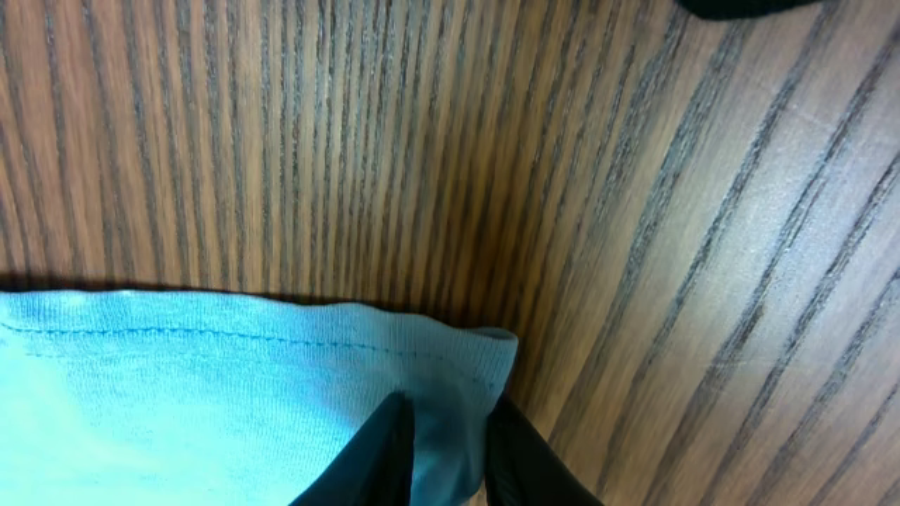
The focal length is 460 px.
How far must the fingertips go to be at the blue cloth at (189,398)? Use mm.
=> I estimate 59 millimetres.
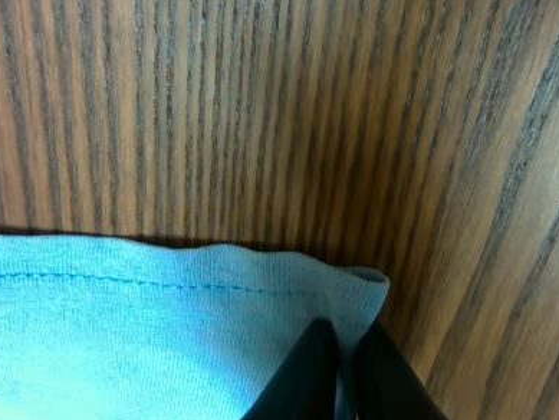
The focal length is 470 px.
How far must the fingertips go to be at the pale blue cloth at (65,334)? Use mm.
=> I estimate 62 millimetres.
